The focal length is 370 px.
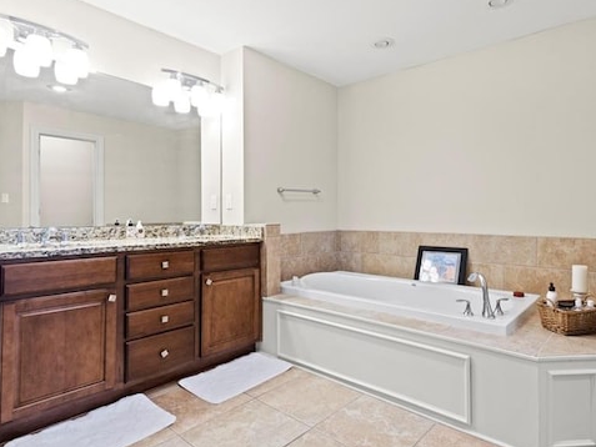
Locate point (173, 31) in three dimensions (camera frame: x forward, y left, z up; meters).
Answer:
(2.88, 0.93, 1.45)

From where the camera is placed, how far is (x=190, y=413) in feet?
7.00

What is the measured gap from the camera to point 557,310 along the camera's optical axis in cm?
188

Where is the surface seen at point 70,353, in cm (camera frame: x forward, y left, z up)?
(207, 117, -68)

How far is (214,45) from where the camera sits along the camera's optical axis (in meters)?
3.06

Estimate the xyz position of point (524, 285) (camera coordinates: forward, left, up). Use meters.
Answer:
(2.60, -1.69, -0.46)

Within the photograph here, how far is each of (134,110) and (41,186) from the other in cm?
83

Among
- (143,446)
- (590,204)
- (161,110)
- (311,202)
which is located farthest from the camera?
(311,202)

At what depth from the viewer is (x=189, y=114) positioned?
3.17 metres

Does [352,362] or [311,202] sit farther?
[311,202]

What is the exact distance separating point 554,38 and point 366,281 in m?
2.36

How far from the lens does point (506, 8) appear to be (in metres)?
2.24

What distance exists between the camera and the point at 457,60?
2931 mm

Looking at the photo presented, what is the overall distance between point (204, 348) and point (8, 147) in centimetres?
169

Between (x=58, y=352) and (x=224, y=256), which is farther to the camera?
(x=224, y=256)

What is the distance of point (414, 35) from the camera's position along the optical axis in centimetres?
268

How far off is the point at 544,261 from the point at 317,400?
1850mm

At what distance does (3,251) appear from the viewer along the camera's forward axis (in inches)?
76.2

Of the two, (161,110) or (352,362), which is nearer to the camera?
(352,362)

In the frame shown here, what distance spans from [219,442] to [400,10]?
2.74 meters

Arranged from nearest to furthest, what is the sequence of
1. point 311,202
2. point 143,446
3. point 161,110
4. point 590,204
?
point 143,446 → point 590,204 → point 161,110 → point 311,202

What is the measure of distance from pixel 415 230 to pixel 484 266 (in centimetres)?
68

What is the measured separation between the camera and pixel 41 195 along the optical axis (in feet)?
8.02
